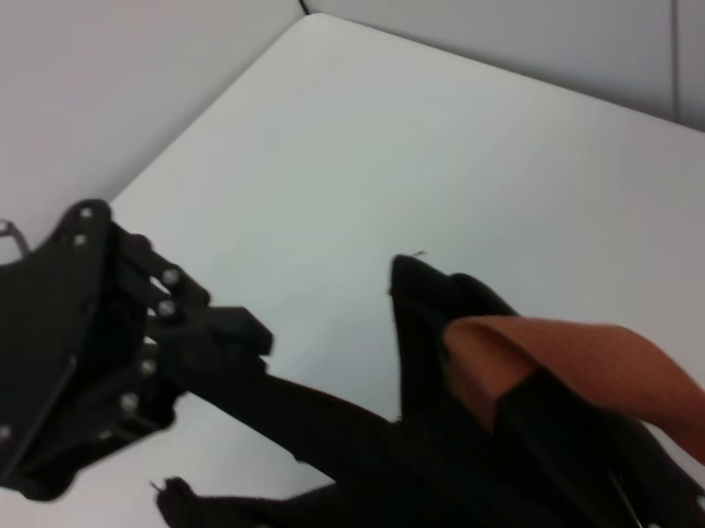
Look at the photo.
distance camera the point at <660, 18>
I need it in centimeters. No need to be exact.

Approximately 41 centimeters.

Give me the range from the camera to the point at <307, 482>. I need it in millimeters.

Approximately 409 millimeters.

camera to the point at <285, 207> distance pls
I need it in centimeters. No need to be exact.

Approximately 55 centimeters.

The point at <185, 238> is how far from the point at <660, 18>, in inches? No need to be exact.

Approximately 16 inches.

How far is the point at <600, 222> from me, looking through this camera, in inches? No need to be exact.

Approximately 17 inches.

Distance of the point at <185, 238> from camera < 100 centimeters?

Yep.

